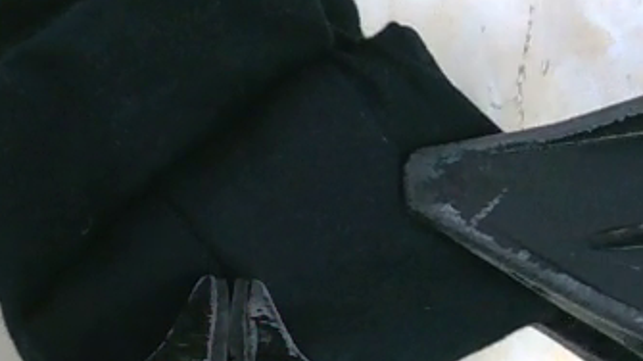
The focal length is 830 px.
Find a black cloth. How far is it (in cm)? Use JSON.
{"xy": [141, 127], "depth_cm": 15.2}
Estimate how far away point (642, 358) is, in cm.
14.6
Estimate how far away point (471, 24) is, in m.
0.20
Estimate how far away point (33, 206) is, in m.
0.15
